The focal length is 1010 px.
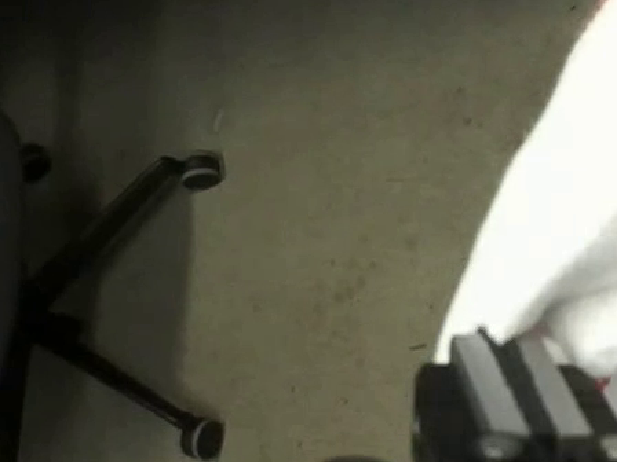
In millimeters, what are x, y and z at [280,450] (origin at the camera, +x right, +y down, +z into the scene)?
(-44, 344, 1559)

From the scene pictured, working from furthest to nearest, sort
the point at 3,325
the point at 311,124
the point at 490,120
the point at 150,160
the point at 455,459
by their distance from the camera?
the point at 150,160 > the point at 311,124 > the point at 490,120 > the point at 3,325 > the point at 455,459

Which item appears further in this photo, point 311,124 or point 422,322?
point 311,124

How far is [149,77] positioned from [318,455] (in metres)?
0.833

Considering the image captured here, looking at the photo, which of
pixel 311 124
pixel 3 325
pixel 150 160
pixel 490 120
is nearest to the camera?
pixel 3 325

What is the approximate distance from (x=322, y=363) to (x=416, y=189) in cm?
30.6

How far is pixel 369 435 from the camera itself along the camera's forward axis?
1.486 metres

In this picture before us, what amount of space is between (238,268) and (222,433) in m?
0.277

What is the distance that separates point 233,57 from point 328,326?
56.0 cm

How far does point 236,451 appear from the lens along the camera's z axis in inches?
63.02

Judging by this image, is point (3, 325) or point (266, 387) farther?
point (266, 387)

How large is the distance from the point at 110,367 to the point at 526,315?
1553 mm

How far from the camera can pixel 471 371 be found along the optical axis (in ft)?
0.506

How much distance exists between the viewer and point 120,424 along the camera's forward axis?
174.7cm

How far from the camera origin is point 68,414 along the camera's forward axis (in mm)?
1830

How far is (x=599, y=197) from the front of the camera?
0.155 meters

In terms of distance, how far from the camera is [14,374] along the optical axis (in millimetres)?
1762

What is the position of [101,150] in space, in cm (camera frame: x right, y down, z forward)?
(-40.5, -15.6, 198.7)

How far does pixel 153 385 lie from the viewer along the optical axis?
5.686 feet

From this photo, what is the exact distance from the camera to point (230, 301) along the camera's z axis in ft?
5.543

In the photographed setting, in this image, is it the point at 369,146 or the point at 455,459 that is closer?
the point at 455,459

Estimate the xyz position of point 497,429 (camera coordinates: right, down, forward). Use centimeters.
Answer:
(2.6, 2.7, 13.5)

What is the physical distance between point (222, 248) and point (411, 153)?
1.227ft
